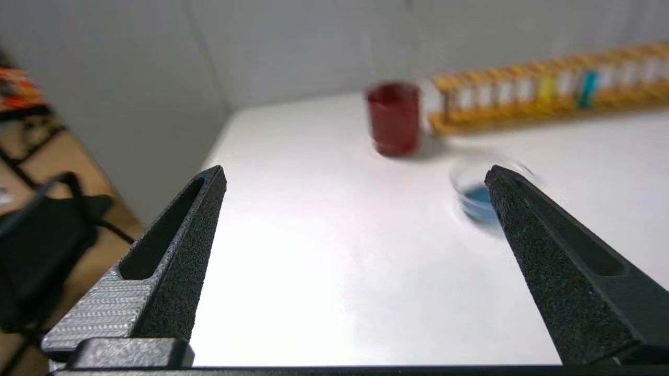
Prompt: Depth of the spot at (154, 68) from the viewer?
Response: 71.3 centimeters

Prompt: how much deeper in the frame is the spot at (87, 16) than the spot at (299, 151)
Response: 9.4 centimeters

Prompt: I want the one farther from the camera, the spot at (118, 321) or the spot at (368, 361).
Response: the spot at (368, 361)

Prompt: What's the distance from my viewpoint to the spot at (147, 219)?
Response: 105.0 centimeters

